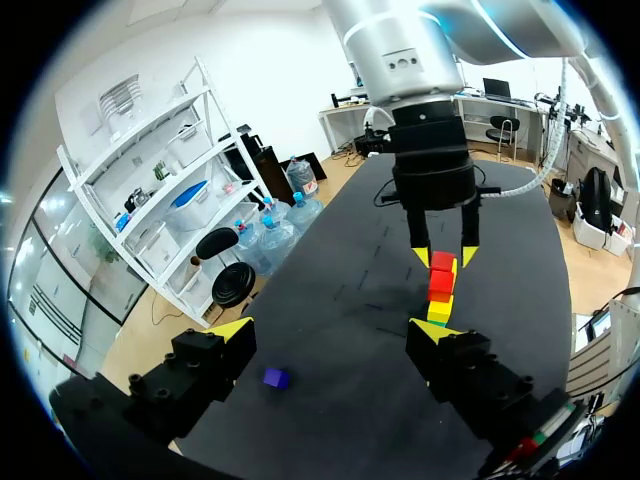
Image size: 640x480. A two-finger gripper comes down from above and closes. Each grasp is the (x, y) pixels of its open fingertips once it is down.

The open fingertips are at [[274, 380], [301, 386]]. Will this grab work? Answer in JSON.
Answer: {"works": false, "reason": "finger_hits_object"}

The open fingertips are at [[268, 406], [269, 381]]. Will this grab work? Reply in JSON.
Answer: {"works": false, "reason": "finger_hits_object"}

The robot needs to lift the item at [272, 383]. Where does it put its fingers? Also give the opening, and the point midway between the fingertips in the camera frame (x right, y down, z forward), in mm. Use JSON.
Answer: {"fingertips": [[266, 390], [291, 366]], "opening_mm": 66, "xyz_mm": [-89, 233, 304]}

